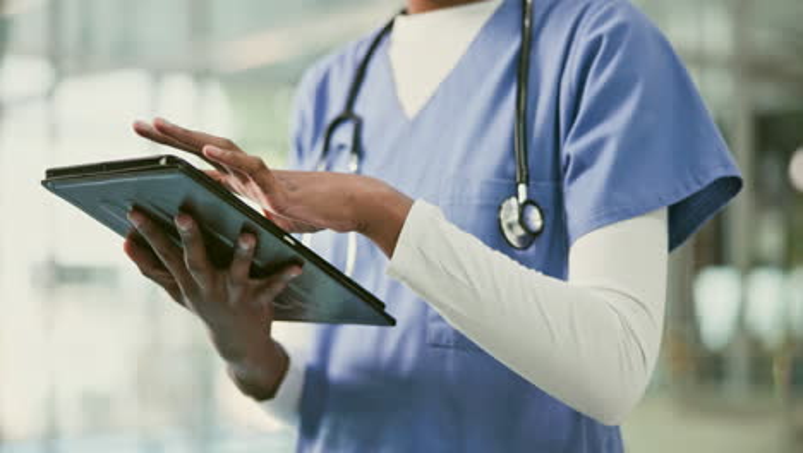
Question: the stethoscope chest piece @ column 520, row 222 how wide
I need it in centimeters.
Answer: 4.2 centimetres

Question: What is the length of the tablet @ column 217, row 229 at its widest or tallest, whichever is longer in centimeters?
Answer: 25.8 centimetres

Question: Work out how far the stethoscope chest piece @ column 520, row 222 is from the camera's viewpoint. I need it in centimeters.
Answer: 110.8 centimetres

